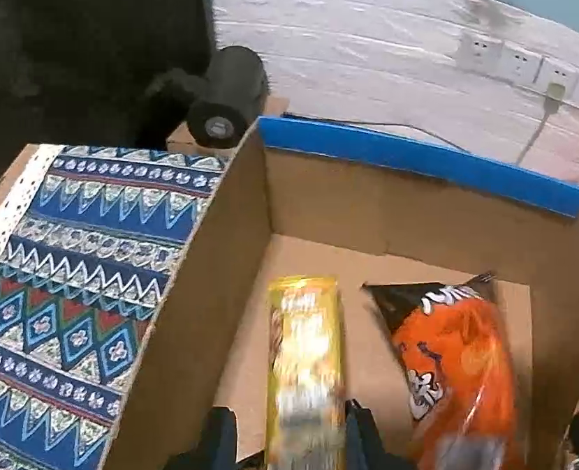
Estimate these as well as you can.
the chip bag at (x=458, y=383) vs the cardboard box at (x=221, y=286) farther:
The cardboard box
dist the spot at pixel (x=72, y=313) to the chip bag at (x=458, y=383):
28.2 centimeters
distance from camera to the patterned cloth at (x=39, y=342):
28.7 centimeters
distant one of the spot at pixel (x=392, y=256), the long packet at (x=308, y=397):
The spot at pixel (x=392, y=256)
proximity winner the spot at pixel (x=279, y=353) vs the spot at pixel (x=17, y=106):
The spot at pixel (x=279, y=353)
